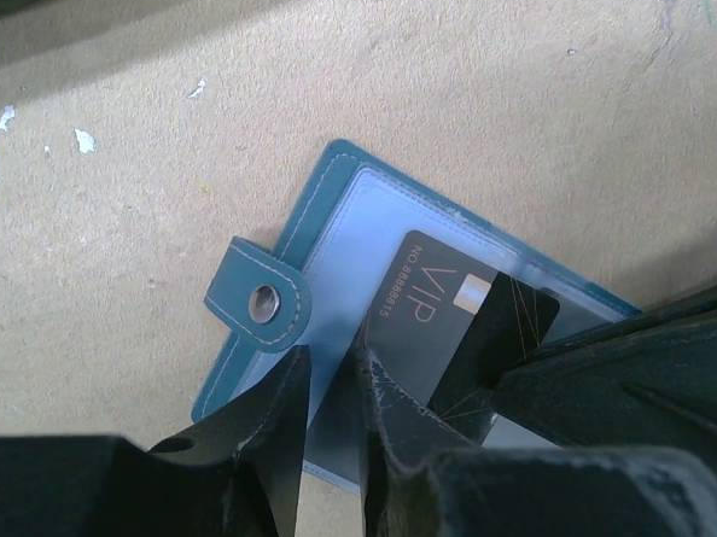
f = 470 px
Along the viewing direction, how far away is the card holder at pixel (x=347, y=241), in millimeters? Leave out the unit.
147
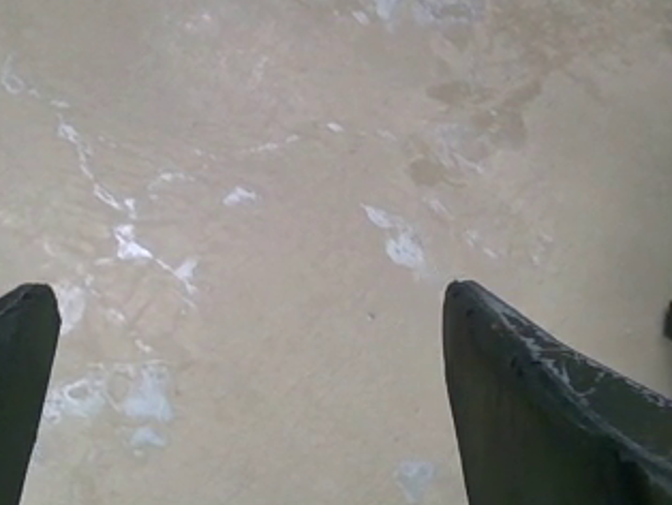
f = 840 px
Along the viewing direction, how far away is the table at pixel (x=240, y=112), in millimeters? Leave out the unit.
351
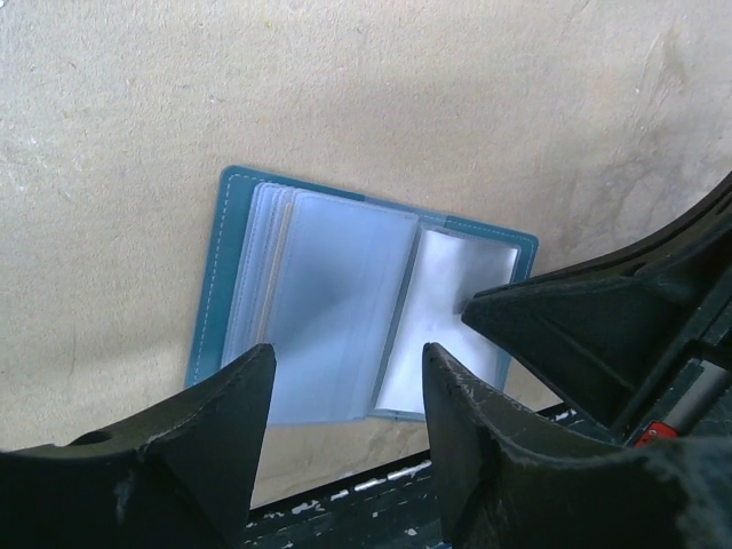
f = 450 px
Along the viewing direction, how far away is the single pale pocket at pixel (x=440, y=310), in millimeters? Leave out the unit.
213
